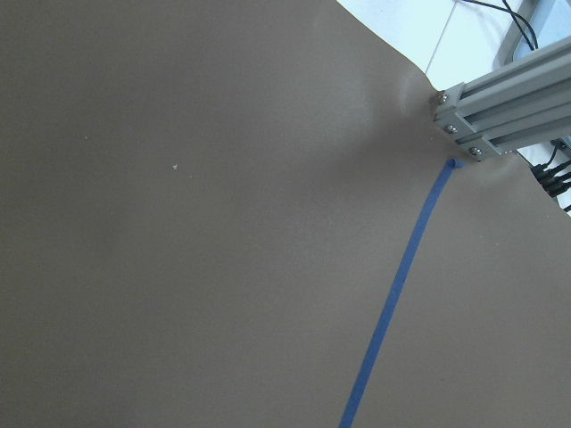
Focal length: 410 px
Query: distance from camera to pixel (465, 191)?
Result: 14.3 inches
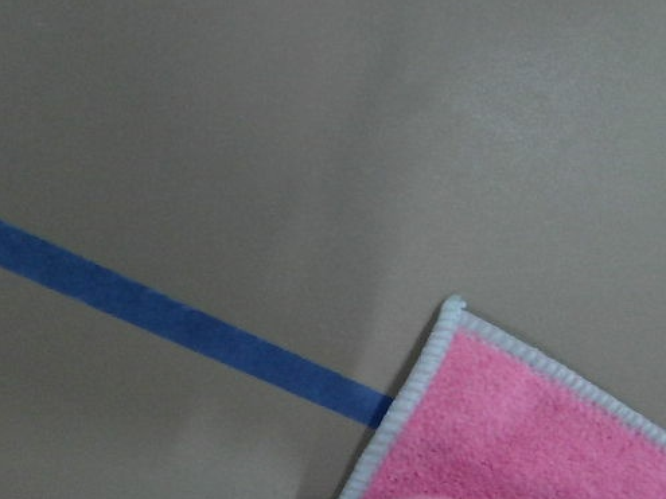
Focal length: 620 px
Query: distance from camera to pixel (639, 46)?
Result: 8.4 inches
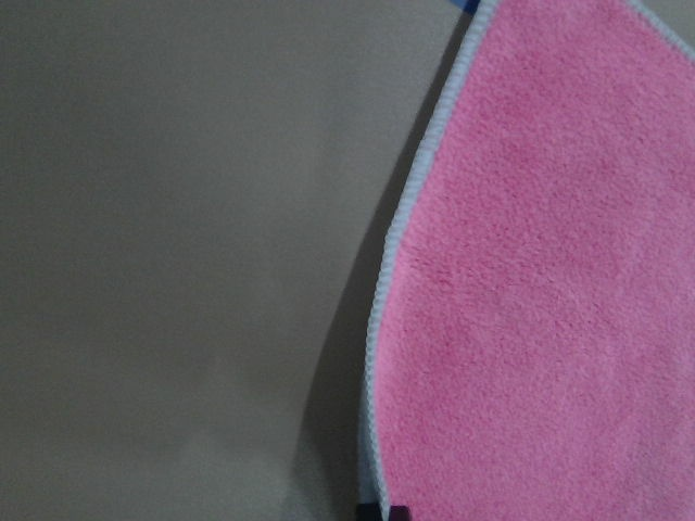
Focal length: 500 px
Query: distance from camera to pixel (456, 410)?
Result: 7.3 inches
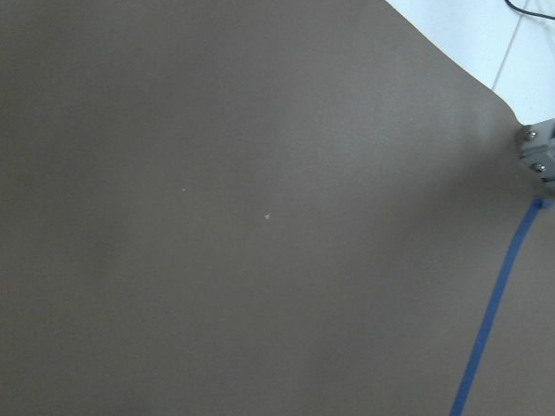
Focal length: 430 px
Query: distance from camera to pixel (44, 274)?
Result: 8.4 inches
